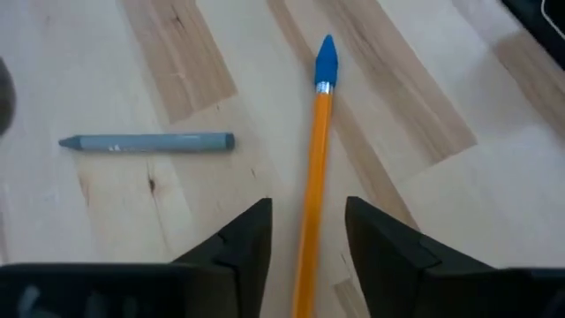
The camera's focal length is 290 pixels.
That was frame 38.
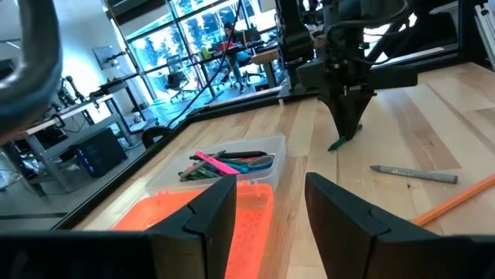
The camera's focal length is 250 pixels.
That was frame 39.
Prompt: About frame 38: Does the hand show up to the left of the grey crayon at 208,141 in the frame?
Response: nope

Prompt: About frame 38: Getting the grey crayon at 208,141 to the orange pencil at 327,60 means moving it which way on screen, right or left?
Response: right

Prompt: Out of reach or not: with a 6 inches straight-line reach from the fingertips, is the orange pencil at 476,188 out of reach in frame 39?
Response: yep

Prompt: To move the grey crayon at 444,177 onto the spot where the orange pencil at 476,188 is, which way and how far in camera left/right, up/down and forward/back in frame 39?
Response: right by 0.6 inches, down by 0.3 inches and back by 0.9 inches

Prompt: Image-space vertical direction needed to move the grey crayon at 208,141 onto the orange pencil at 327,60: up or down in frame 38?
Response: up

